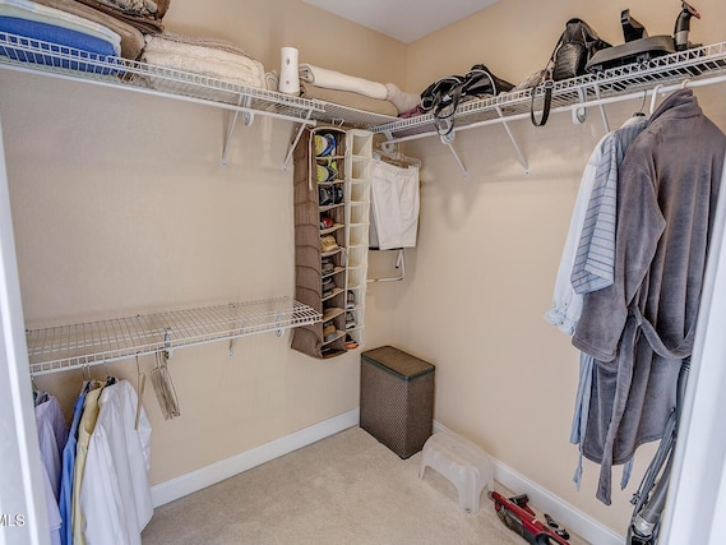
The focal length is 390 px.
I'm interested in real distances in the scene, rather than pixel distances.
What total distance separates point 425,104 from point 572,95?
0.72m

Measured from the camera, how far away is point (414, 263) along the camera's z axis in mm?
2530

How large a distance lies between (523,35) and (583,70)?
1.97ft

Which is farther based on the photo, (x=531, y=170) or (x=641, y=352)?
(x=531, y=170)

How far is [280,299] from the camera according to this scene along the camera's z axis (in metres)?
2.13

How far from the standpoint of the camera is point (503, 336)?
6.65 ft

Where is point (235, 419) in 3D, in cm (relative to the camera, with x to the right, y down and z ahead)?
(-68, 78, 207)

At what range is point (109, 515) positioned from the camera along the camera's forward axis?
140cm

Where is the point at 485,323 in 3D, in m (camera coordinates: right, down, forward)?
(0.67, 0.28, 2.11)

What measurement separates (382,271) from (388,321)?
1.18 feet

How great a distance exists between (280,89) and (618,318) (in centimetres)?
155

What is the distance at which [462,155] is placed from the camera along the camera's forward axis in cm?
217

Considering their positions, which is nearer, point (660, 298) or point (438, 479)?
point (660, 298)

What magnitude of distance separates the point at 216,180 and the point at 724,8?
80.5 inches

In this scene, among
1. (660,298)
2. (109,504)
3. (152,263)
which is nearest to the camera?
(660,298)

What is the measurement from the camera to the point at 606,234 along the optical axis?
3.64ft

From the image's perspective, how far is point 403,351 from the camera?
2.60 meters

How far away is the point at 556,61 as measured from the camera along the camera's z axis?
1.47 meters

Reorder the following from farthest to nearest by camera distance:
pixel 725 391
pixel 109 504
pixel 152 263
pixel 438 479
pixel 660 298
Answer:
pixel 438 479, pixel 152 263, pixel 109 504, pixel 660 298, pixel 725 391

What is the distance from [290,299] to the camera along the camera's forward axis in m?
2.16

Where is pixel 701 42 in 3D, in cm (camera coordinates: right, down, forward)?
(119, -81, 135)

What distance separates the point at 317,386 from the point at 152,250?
1.22 meters

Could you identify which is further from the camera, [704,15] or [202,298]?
[202,298]
